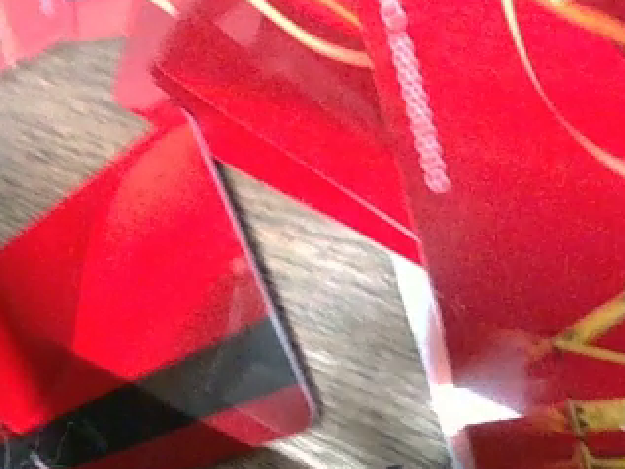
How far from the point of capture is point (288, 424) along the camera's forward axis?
116mm

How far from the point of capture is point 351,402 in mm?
110

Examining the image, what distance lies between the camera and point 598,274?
8.9 cm

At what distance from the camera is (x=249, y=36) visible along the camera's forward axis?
0.369ft

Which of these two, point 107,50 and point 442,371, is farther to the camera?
point 107,50

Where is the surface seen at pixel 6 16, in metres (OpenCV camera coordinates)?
(-0.059, -0.042, 0.143)

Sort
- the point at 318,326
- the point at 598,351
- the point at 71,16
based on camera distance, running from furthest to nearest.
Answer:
the point at 71,16 → the point at 318,326 → the point at 598,351

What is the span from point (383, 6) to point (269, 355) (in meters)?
0.053

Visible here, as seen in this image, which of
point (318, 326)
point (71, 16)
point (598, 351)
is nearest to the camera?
point (598, 351)

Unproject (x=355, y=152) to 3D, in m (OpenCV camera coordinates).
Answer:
(0.006, -0.011, 0.105)

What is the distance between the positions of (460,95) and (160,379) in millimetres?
69

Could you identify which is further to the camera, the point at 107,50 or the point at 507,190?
the point at 107,50

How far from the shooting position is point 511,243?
94 mm

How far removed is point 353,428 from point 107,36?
3.02 inches

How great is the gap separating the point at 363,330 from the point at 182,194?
37 mm

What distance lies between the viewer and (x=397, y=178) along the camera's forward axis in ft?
0.334

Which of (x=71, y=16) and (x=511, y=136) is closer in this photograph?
(x=511, y=136)

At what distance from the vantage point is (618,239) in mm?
88

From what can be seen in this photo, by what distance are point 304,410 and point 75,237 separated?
0.179 ft

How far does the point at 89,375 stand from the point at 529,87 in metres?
0.092

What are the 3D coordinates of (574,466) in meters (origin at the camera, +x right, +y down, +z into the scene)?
(0.030, 0.027, 0.092)

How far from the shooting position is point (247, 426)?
0.395ft

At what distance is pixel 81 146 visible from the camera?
13.6cm
